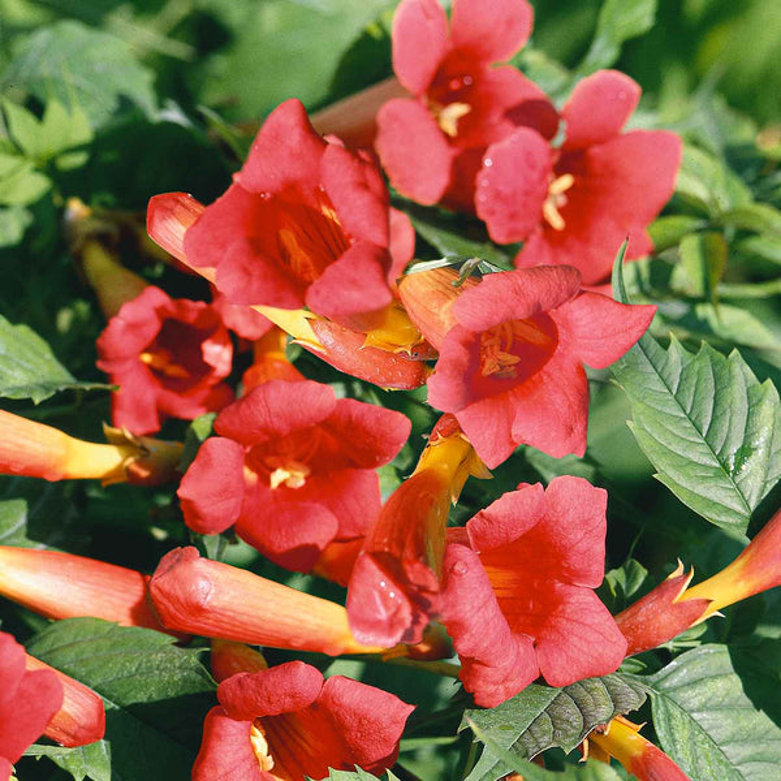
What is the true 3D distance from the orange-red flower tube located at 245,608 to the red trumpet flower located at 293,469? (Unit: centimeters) 5.3
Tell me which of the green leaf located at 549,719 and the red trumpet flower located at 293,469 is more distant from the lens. red trumpet flower
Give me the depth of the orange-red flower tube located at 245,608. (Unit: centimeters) 30.6
